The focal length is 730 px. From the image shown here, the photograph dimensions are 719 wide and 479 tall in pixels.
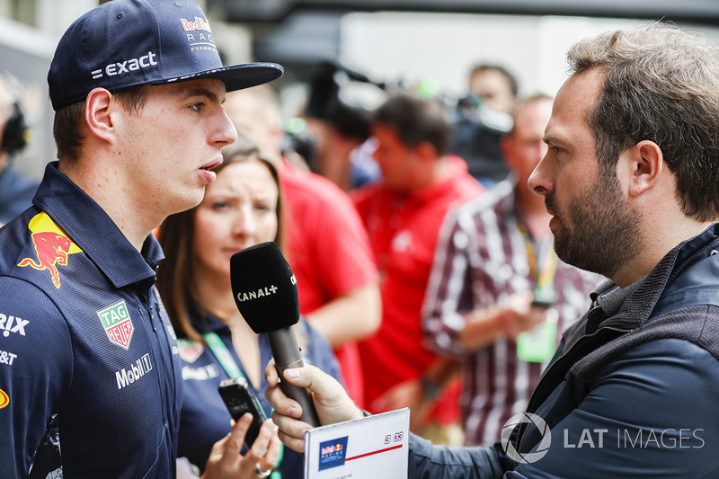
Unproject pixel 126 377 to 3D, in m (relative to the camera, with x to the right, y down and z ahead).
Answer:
(-0.48, 0.28, 1.49)

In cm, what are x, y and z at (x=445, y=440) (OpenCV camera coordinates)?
(50, 116, 420)

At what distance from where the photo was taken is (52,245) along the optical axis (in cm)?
147

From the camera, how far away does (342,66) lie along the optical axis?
507cm

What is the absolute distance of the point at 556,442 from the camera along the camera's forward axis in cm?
154

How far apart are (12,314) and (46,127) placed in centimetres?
373

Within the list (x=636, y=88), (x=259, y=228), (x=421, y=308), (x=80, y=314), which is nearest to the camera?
(x=80, y=314)

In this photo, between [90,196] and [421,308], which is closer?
[90,196]

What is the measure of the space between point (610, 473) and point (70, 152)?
52.4 inches

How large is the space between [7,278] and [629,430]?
4.07 feet

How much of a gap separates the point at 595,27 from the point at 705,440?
386 inches

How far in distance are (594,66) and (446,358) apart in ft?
8.02

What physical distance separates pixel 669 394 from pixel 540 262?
2.22 meters

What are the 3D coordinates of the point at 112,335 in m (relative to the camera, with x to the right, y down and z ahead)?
(-0.50, 0.20, 1.48)

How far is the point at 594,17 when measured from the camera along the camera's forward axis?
27.2 ft

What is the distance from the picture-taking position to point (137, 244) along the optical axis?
66.5 inches

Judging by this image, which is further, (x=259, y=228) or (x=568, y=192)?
(x=259, y=228)

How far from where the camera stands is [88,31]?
1.58m

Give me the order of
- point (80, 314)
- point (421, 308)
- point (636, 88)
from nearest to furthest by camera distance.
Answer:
1. point (80, 314)
2. point (636, 88)
3. point (421, 308)

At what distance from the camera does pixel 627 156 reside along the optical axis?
170cm

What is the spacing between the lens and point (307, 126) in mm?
6746

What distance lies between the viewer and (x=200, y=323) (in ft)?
7.56

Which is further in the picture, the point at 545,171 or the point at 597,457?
the point at 545,171
